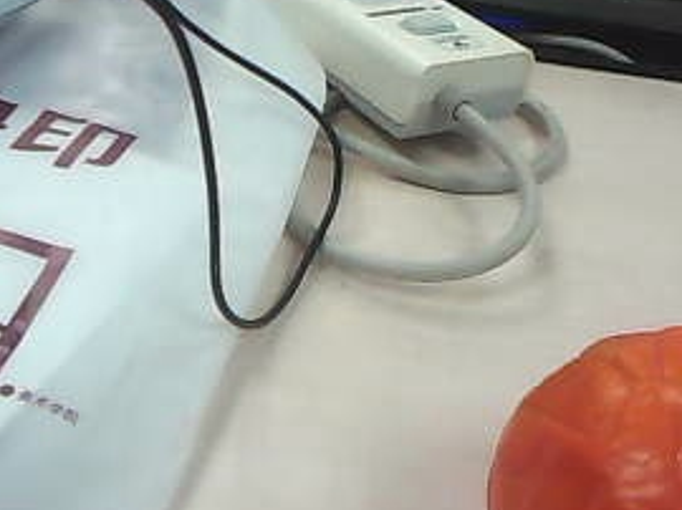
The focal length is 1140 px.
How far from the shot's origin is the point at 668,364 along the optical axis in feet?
0.83

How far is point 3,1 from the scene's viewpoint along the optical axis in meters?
0.40

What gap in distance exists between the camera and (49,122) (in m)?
0.37

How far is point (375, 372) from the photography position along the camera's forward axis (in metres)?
0.34

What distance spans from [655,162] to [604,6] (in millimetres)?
131

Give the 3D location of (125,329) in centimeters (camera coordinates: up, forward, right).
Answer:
(-2.0, 30.8, -5.8)

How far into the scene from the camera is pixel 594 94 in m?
0.52

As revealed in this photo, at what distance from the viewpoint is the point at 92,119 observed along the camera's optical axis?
379 millimetres

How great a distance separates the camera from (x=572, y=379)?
0.26 metres

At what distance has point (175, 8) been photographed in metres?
0.41

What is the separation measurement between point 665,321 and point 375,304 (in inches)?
3.78

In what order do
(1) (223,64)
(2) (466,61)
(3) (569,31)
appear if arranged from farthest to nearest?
(3) (569,31) > (2) (466,61) > (1) (223,64)

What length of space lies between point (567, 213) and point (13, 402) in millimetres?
230

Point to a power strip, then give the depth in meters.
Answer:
[372,13], 0.454 meters

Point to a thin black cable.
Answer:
[200,87]

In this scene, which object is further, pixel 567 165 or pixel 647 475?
pixel 567 165

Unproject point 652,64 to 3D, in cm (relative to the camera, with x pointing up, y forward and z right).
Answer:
(9.0, 54.4, 14.6)

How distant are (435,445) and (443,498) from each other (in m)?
0.02

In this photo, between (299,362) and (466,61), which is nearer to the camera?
(299,362)
